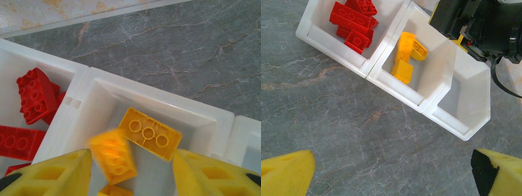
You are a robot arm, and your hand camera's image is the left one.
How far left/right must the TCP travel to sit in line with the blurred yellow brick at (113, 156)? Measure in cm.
1.9 to the left
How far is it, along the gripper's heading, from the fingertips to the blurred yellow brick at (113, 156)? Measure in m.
0.047
